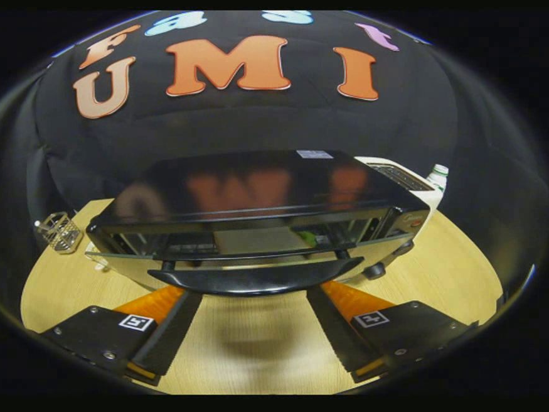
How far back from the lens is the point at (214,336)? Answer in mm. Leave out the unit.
223

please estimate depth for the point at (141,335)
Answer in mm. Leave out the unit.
55

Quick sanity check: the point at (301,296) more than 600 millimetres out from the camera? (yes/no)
No.

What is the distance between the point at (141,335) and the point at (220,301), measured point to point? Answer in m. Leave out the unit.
0.255

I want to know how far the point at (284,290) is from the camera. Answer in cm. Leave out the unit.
11.1

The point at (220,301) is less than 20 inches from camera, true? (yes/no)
Yes.

